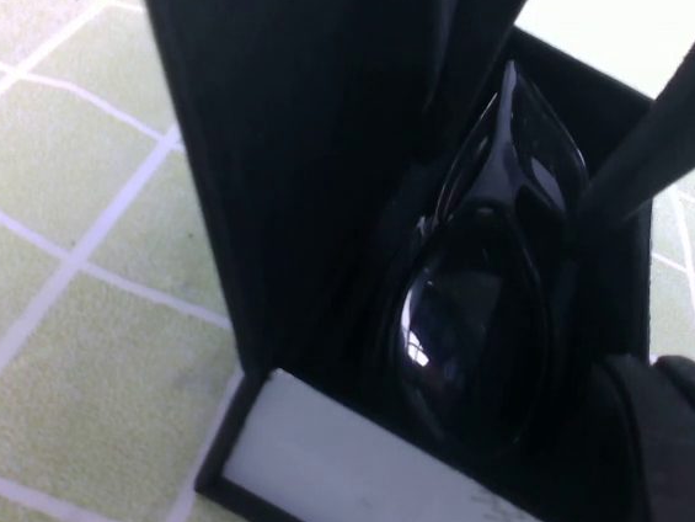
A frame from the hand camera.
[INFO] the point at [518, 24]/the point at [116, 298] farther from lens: the point at [518, 24]
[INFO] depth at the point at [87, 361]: 141 millimeters
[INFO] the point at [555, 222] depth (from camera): 147 millimeters
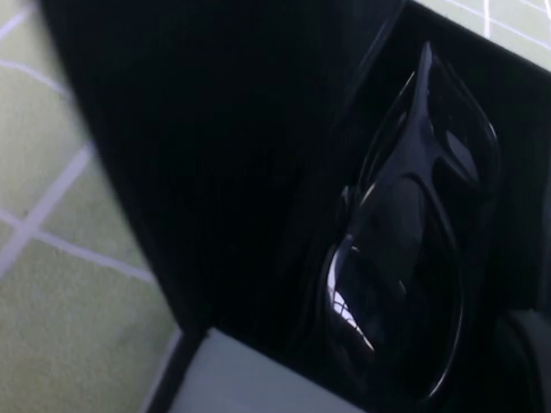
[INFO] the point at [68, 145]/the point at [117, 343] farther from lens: the point at [68, 145]
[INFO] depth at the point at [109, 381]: 137 millimeters
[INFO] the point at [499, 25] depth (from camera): 327 millimeters
